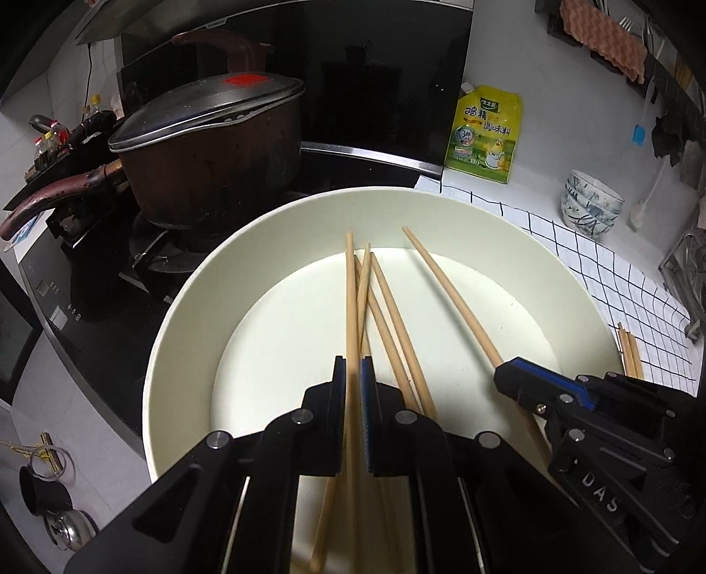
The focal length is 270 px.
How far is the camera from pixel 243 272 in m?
0.173

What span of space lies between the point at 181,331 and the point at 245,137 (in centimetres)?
13.7

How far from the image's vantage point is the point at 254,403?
15.1 cm

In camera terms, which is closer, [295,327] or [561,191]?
[295,327]

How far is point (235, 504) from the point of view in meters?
0.056

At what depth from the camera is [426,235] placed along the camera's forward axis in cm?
22.6

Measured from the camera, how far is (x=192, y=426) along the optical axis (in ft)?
0.390

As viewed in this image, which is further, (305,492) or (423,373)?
(423,373)

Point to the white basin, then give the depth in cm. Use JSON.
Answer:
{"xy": [185, 309], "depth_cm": 13.0}

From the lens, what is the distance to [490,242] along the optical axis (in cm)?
20.6

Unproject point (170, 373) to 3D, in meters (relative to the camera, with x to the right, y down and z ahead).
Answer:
(-0.094, 0.040, 0.113)

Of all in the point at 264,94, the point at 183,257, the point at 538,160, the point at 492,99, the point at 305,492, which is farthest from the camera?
the point at 538,160

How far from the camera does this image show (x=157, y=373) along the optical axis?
0.102m

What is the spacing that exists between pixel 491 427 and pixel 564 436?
0.286 feet

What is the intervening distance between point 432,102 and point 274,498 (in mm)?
461

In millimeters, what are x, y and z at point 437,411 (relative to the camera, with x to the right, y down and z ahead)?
(53, 73, 155)

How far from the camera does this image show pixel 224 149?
0.154 m

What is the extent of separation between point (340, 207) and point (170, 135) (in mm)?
139
